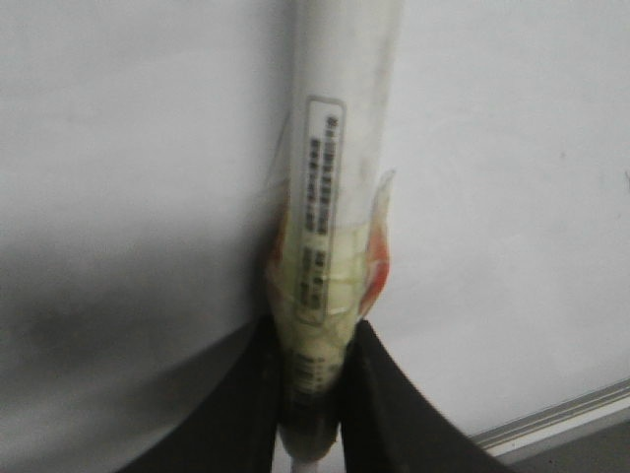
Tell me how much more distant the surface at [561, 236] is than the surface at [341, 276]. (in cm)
5 centimetres
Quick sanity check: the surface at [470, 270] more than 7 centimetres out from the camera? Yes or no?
Yes
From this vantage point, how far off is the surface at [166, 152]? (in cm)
10 centimetres
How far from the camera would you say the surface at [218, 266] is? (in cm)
11 centimetres
